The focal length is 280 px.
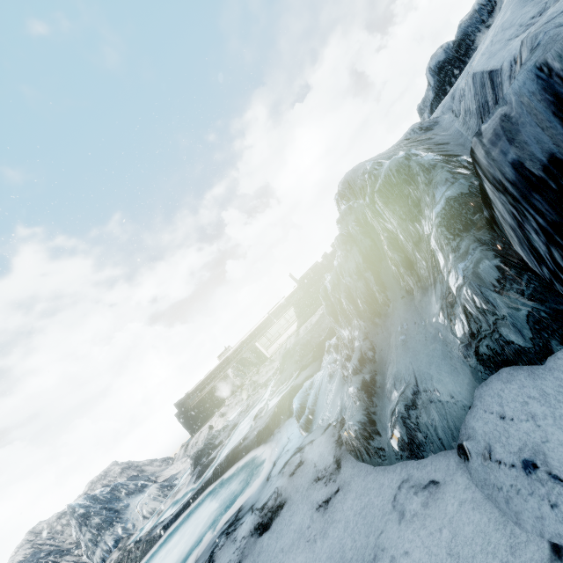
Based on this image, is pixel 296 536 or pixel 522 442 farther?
pixel 296 536

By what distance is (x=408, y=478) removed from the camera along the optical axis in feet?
15.0

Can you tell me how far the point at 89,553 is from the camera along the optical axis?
69.4 ft

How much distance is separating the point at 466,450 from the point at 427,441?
2.65ft

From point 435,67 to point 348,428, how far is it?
60.2 feet

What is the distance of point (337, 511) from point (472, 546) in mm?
2885

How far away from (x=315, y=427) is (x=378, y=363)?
4.45 meters

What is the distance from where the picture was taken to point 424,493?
4.10m

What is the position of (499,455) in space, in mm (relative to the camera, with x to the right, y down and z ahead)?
(2598, 2073, 3359)

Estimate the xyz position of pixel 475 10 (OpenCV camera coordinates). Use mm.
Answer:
(9114, -12710, 13227)

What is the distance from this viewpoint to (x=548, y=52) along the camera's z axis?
2.45 meters

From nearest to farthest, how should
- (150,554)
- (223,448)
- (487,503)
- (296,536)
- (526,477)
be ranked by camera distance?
1. (526,477)
2. (487,503)
3. (296,536)
4. (150,554)
5. (223,448)

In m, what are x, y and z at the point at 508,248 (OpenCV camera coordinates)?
(2.94, -0.43, 3.64)

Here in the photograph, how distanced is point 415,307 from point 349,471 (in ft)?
12.2

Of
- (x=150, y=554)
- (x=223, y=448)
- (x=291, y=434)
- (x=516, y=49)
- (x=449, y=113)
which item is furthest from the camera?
(x=223, y=448)

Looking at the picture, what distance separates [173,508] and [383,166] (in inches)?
896

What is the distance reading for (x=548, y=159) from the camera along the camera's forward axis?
2740 mm

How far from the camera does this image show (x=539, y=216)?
3010 mm

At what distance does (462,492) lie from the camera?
12.0 ft

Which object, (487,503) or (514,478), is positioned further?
(487,503)

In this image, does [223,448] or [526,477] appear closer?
[526,477]

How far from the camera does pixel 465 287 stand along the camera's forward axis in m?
3.83

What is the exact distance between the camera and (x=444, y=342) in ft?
14.9
